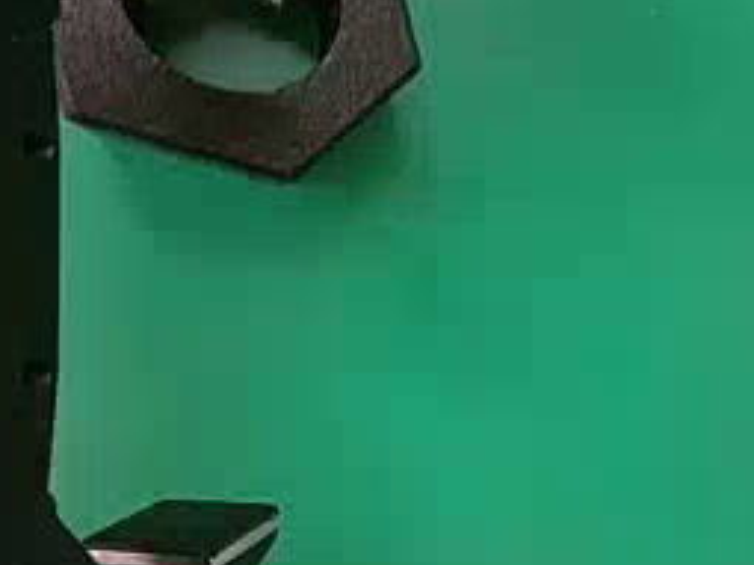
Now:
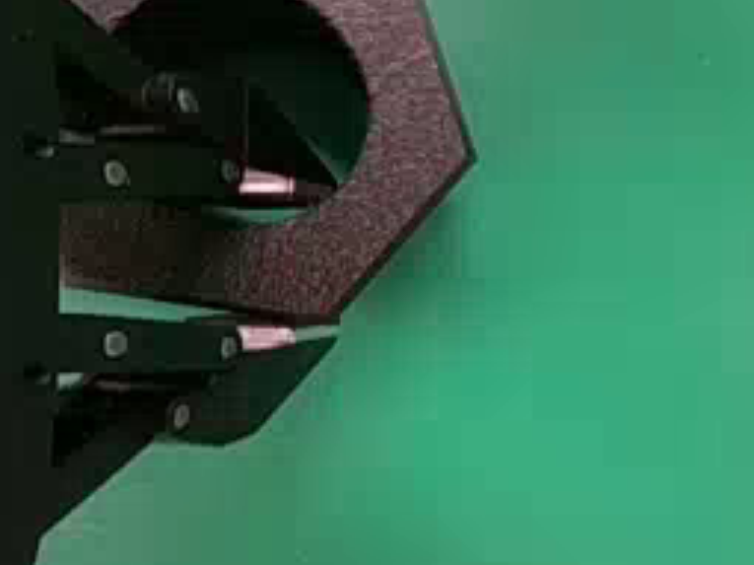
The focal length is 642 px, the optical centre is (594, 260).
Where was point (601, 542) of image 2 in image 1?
[566, 443]
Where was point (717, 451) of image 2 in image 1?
[671, 365]
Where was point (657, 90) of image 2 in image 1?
[609, 32]
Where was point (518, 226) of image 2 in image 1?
[486, 148]
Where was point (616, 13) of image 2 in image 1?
out of view
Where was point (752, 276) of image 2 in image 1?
[700, 206]
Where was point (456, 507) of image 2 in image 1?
[433, 401]
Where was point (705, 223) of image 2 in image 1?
[655, 155]
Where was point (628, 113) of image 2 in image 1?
[583, 52]
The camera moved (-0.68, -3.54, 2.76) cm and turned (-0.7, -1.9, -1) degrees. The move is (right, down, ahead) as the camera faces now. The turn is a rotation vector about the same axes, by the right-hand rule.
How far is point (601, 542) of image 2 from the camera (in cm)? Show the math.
Match in image 1: (566, 443)
Lens distortion: small
Without the rotation = (566, 443) rotated by (0.7, 1.9, 1) degrees = (584, 434)
Shift in y = 434 - 542 = -108 px
Pixels from centre = 434 - 260 = 174 px
Depth = (focal length * move down - pixels from centre * move ahead) / shift = (642 * (-3.54) - 174 * 2.76) / (-108) = (-2272.68 - 480.24) / (-108) = -2752.92 / (-108) = 25.5 cm
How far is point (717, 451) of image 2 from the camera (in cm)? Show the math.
Match in image 1: (671, 365)
Lens distortion: small
Without the rotation = (671, 365) rotated by (0.7, 1.9, 1) degrees = (691, 359)
Shift in y = 359 - 451 = -92 px
Pixels from centre = 359 - 260 = 99 px
Depth = (focal length * move down - pixels from centre * move ahead) / shift = (642 * (-3.54) - 99 * 2.76) / (-92) = (-2272.68 - 273.24) / (-92) = -2545.92 / (-92) = 27.7 cm
